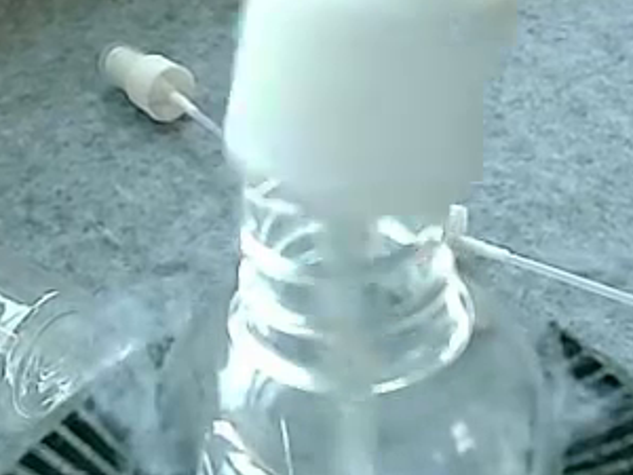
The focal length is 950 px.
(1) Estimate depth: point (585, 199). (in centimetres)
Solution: Point (585, 199) sits 37.2 cm from the camera.
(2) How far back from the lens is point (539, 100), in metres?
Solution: Relative to the camera, point (539, 100) sits at a depth of 0.429 m.
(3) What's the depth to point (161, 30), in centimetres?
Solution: Relative to the camera, point (161, 30) sits at a depth of 47.4 cm.
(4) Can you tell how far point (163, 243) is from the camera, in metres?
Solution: Point (163, 243) is at a depth of 0.341 m.
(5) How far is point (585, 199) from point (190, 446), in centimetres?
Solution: The Euclidean distance from point (585, 199) to point (190, 446) measures 29.4 cm.
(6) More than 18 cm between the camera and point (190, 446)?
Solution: No.
